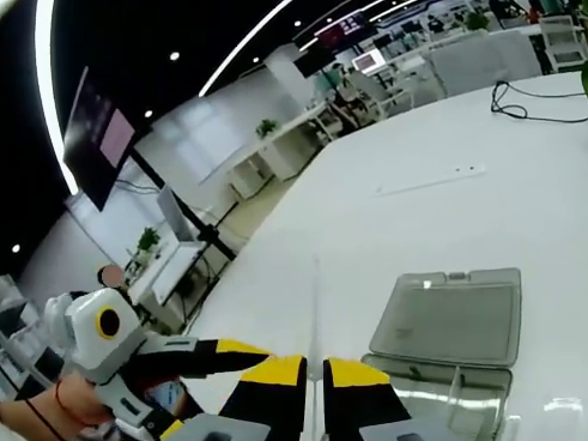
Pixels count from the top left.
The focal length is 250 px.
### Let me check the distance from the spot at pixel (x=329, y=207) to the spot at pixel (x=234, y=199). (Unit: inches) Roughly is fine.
about 195 inches

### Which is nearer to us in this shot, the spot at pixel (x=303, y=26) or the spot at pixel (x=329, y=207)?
the spot at pixel (x=329, y=207)

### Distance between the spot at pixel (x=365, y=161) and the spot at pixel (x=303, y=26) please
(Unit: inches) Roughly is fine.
about 233 inches

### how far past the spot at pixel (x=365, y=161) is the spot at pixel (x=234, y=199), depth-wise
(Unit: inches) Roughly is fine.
about 182 inches

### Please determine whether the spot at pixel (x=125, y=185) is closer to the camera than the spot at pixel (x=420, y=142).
no

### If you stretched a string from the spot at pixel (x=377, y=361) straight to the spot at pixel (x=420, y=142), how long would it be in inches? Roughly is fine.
about 25 inches

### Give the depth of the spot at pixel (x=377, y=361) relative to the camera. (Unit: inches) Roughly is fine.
about 9 inches

